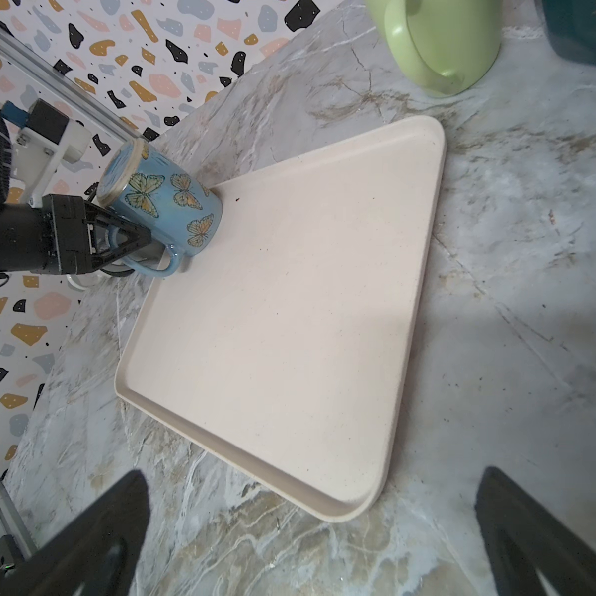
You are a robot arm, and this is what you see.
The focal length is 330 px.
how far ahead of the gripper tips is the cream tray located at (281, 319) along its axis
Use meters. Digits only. 0.184
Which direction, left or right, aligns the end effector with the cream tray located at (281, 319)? left
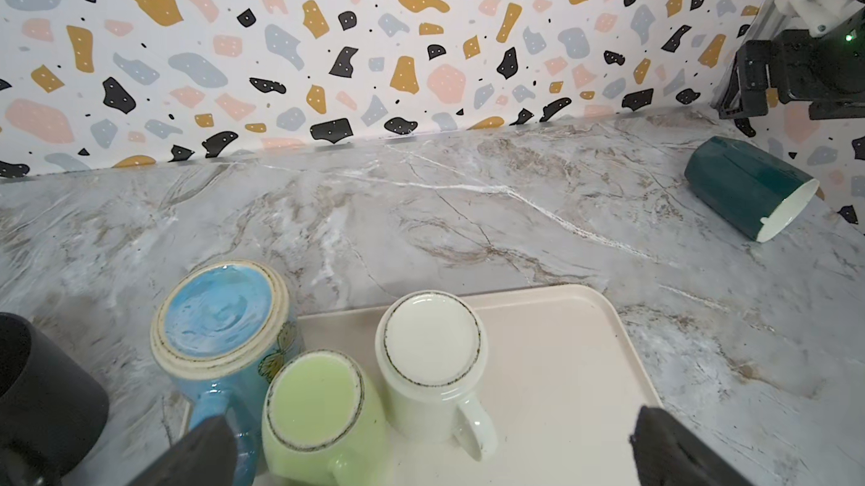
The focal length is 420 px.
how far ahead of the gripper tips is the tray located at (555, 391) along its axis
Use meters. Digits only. 0.185
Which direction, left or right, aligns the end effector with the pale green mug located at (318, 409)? left
